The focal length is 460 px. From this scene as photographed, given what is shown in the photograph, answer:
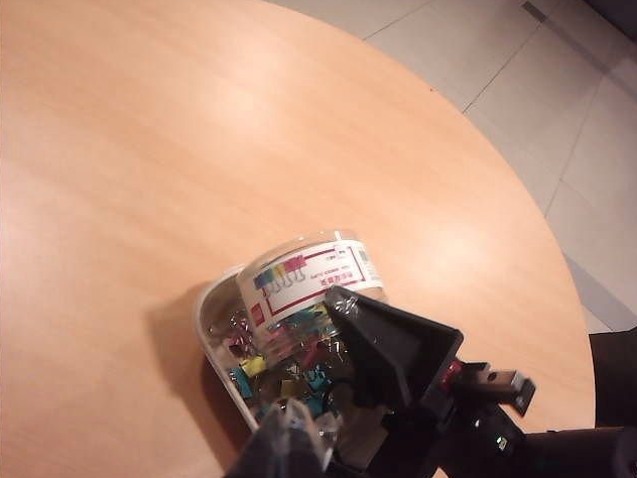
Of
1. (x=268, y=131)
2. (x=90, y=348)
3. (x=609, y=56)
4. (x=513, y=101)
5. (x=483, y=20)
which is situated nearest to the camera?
(x=90, y=348)

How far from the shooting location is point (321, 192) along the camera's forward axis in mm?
548

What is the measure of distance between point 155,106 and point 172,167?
0.281 feet

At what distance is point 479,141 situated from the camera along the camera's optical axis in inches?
29.48

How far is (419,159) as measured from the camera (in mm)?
659

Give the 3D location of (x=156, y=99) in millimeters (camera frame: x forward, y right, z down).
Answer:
(521, -182, -157)

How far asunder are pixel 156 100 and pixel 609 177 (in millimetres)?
2486

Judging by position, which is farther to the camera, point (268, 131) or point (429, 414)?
point (268, 131)

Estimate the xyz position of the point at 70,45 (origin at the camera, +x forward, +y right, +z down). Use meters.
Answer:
(0.511, -0.273, -0.213)

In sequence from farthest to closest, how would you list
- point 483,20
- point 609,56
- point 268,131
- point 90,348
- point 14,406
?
point 609,56, point 483,20, point 268,131, point 90,348, point 14,406

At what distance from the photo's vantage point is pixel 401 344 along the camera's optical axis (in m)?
0.282

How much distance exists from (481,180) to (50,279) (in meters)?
0.577

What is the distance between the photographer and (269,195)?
0.514 metres

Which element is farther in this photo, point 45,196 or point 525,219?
point 525,219

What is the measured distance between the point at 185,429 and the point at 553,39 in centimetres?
348.3

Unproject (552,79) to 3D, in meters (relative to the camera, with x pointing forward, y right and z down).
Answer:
(2.704, 1.387, -0.946)

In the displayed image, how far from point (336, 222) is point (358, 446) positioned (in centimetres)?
24.9

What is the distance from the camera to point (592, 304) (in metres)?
1.765

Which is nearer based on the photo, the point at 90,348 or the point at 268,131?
the point at 90,348

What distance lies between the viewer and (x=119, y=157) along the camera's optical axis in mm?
462

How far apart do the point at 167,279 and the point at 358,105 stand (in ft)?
1.292

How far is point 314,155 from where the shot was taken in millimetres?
576

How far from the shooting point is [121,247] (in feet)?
1.358
